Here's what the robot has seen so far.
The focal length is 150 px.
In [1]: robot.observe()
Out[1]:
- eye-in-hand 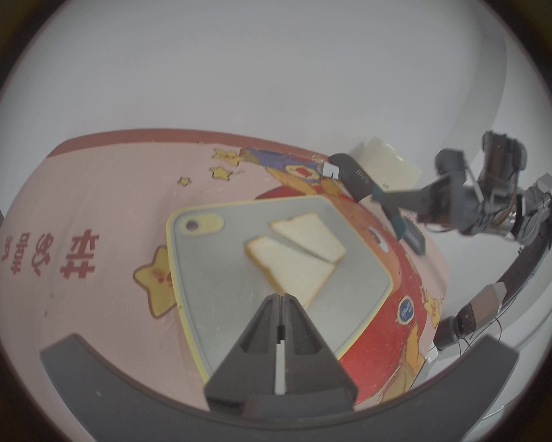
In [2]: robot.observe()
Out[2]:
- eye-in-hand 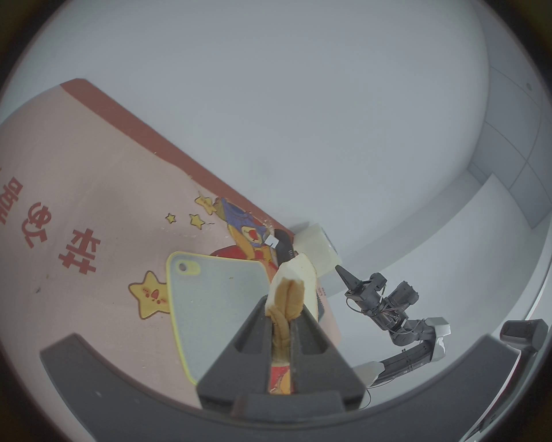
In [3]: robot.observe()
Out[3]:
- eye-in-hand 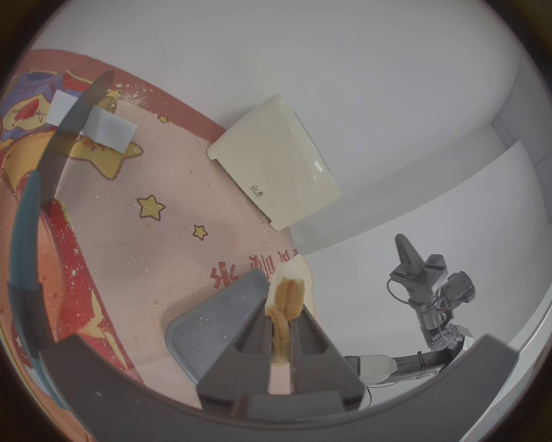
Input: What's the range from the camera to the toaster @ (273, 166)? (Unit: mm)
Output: 235 mm.
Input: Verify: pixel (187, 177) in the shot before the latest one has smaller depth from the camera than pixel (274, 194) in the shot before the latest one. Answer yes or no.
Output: Yes.
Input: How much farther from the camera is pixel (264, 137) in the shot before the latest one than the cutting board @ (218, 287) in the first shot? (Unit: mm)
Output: 313 mm.
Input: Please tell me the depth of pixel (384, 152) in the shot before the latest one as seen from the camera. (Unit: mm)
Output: 616 mm.
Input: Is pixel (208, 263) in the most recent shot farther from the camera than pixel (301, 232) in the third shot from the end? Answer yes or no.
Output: No.
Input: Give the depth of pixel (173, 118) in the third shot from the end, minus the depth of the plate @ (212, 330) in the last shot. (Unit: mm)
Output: 172 mm.
